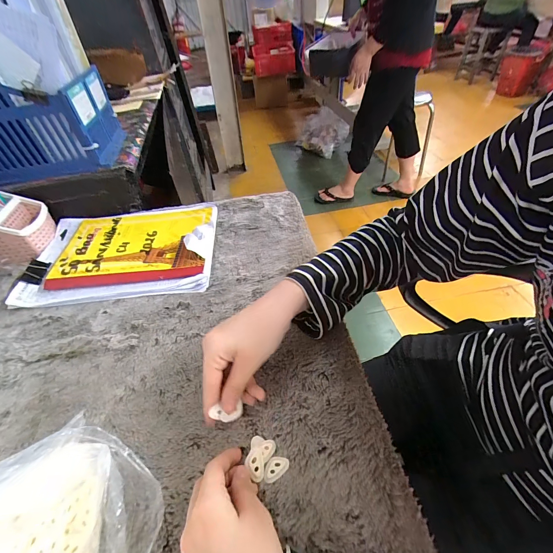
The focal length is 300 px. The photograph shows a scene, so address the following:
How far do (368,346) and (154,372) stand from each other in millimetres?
967

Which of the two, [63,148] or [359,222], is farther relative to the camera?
[359,222]

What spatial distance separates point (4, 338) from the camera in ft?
1.32

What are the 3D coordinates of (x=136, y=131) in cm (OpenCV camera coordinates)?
(-31.5, -32.5, 66.7)

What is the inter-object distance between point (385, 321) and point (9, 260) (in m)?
1.14

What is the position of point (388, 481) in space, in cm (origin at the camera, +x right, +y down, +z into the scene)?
(9.8, 18.0, 26.1)

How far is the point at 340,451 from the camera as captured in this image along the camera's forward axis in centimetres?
27.8

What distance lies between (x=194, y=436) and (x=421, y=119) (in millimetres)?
1993

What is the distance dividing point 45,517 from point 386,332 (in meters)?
1.12

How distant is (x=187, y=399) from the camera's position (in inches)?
12.94

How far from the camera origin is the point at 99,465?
0.856 ft

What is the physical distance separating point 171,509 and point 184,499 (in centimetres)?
1.3

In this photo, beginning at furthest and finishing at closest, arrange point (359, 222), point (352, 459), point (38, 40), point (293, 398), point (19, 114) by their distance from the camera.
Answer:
1. point (359, 222)
2. point (19, 114)
3. point (38, 40)
4. point (293, 398)
5. point (352, 459)

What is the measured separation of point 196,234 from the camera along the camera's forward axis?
19.68 inches

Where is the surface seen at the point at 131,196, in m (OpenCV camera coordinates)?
(-0.275, -0.152, 0.563)

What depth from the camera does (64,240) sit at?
540mm

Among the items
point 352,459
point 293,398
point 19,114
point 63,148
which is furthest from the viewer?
point 63,148

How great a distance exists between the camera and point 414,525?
0.796 feet

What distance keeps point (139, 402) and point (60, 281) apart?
0.25 metres

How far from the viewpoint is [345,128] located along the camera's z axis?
2281mm

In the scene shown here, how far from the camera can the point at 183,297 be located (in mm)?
431

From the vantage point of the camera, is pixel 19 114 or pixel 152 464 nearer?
pixel 152 464

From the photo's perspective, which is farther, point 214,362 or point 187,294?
point 187,294
